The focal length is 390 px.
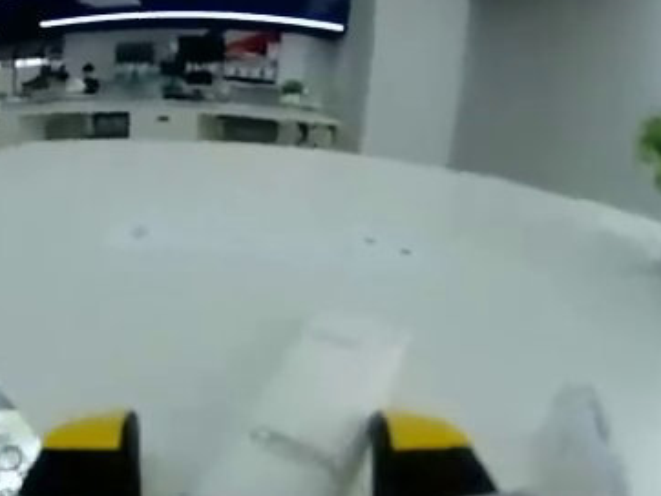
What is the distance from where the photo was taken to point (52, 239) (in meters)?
0.253

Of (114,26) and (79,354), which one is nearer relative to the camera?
(79,354)

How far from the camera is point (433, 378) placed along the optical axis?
0.187m

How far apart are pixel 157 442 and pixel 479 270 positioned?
0.296m

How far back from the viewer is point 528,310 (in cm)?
27.4

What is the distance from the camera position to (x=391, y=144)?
2561mm

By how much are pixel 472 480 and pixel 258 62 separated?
16.578ft

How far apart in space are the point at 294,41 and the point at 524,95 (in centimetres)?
306.4

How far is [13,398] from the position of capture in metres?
0.110

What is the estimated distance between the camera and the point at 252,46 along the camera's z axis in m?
4.309

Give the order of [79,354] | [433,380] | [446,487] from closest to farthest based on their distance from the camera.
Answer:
[446,487] < [79,354] < [433,380]

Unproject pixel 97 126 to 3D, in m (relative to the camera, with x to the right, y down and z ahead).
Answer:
(-1.823, -1.003, 2.544)

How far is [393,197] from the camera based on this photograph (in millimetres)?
526

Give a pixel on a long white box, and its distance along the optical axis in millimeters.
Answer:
(283, 458), 93 millimeters

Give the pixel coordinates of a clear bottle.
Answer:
(590, 480)

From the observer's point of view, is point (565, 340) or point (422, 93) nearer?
point (565, 340)

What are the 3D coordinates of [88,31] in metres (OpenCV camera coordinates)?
(-2.855, -2.773, 3.498)

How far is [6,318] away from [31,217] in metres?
0.181

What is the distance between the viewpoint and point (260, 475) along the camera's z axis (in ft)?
0.282
